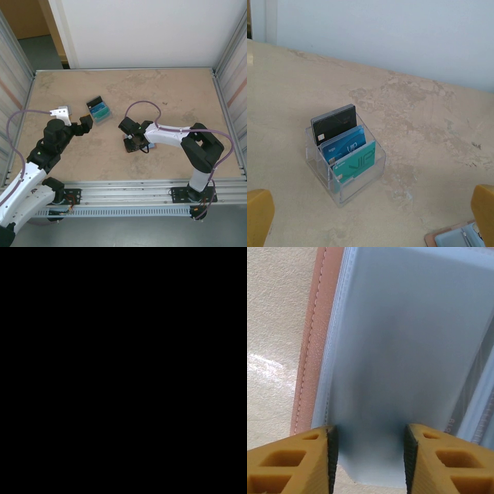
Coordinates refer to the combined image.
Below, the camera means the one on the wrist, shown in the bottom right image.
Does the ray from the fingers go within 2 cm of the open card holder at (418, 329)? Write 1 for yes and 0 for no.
0
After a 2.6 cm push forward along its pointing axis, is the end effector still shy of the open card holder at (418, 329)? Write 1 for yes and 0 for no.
0
